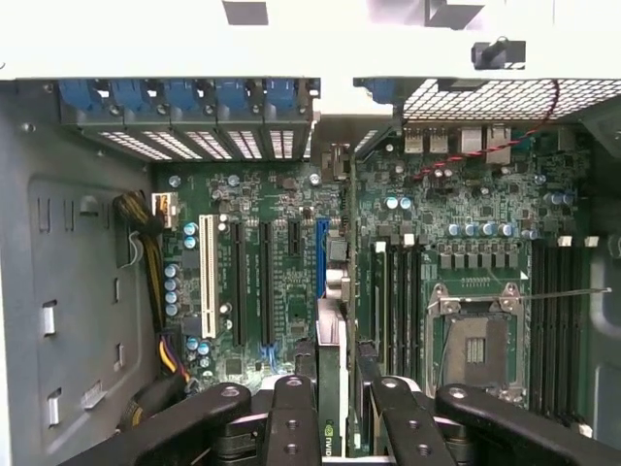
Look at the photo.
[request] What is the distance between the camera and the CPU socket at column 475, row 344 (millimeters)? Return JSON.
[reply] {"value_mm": 287}
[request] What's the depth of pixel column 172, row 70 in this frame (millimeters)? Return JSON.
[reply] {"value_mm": 125}
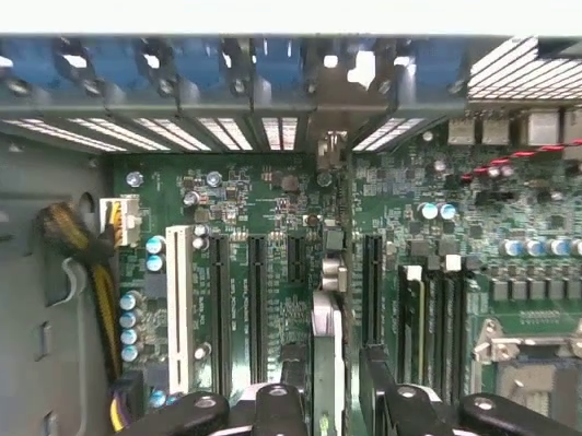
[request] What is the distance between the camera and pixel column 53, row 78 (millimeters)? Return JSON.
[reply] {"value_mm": 112}
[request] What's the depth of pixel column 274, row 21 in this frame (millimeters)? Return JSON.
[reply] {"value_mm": 80}
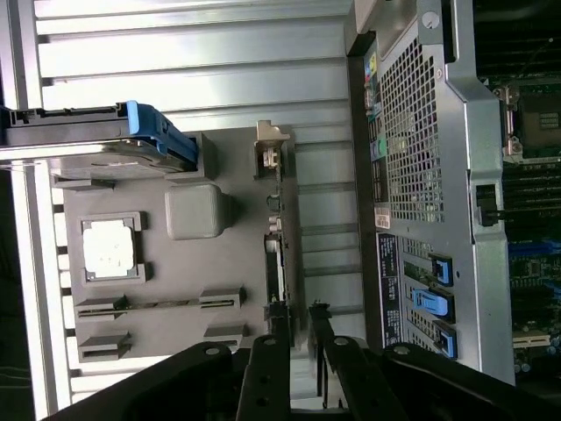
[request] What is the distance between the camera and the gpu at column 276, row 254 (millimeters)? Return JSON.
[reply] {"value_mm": 249}
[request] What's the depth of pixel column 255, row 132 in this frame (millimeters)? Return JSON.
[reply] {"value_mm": 321}
